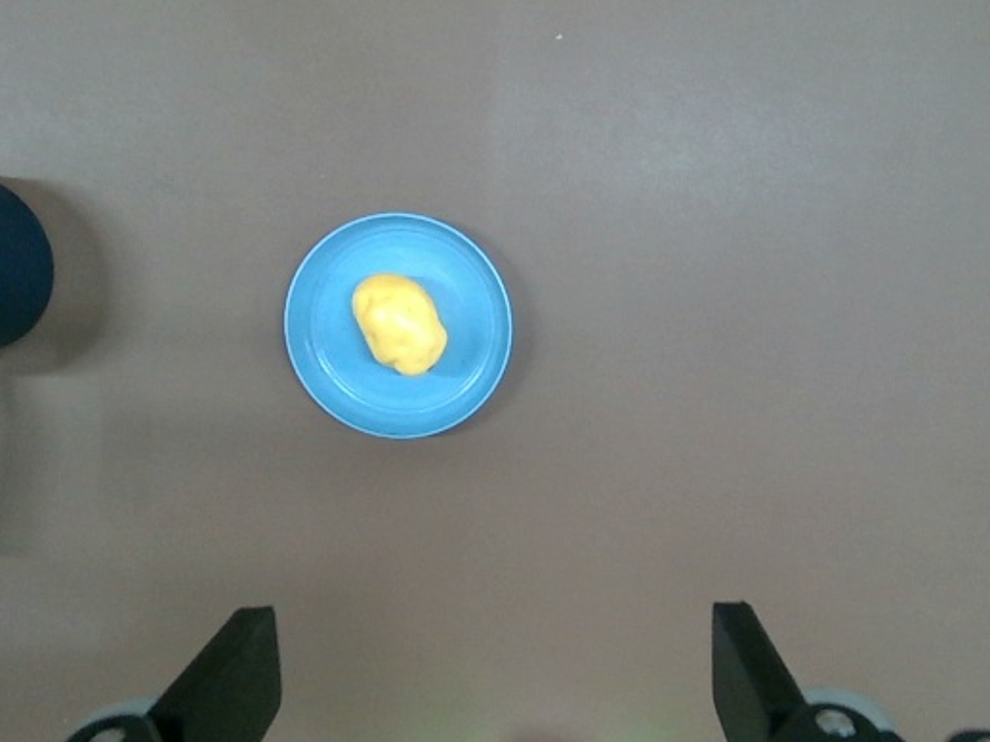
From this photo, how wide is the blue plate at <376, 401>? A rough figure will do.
0.20 metres

